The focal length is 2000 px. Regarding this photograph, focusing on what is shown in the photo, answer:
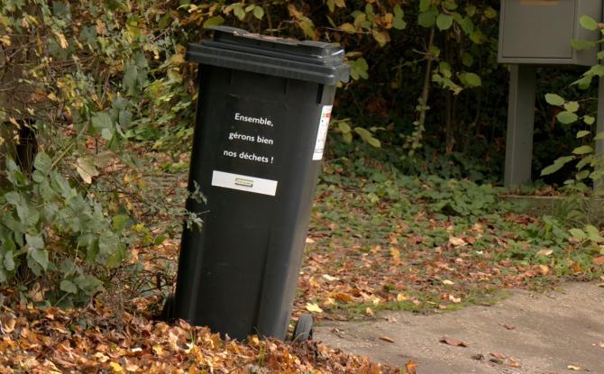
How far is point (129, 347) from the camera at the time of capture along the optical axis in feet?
30.0

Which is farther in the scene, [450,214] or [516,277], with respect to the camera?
[450,214]

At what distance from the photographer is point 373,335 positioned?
11.2 metres

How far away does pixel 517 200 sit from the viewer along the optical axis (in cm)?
1880

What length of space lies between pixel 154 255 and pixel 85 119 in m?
2.49

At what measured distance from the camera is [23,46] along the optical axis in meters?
8.54

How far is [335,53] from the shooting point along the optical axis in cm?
1004

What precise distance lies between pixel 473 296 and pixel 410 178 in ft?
23.0

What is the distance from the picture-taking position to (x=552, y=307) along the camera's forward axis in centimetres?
1320

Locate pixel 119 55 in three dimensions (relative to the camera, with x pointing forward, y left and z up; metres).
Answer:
(9.45, 0.86, 0.62)

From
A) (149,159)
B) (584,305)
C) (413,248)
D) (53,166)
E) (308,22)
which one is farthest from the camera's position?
(308,22)

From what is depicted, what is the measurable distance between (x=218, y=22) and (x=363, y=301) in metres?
7.26

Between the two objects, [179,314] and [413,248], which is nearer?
[179,314]

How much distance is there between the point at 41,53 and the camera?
8631mm

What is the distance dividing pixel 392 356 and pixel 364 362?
62 centimetres

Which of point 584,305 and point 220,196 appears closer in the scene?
point 220,196

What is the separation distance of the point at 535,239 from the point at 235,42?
717 cm

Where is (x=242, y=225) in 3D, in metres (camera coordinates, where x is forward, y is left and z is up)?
(9.78, 0.29, -0.19)

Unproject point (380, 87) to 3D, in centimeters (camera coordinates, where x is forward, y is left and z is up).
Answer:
(2369, -93, 118)

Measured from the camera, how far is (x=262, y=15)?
62.9ft

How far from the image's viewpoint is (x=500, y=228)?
17.3 m

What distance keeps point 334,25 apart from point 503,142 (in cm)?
319

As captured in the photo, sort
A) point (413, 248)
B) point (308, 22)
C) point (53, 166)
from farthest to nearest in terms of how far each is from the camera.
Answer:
point (308, 22) → point (413, 248) → point (53, 166)
